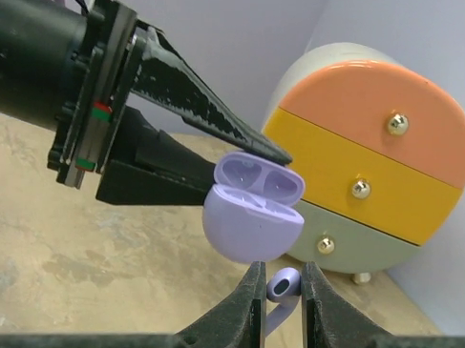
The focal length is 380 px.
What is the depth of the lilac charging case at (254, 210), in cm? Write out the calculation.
Real size ≈ 5.1 cm
Endpoints: (239, 262), (269, 161)
Apparent size = √((269 − 239)² + (262 − 161)²) = 105 px
Distance = focal length × real size / apparent size = 380 × 5.1 / 105 = 18.5 cm
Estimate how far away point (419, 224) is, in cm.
42.5
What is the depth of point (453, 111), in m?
0.357
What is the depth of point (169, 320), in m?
0.335
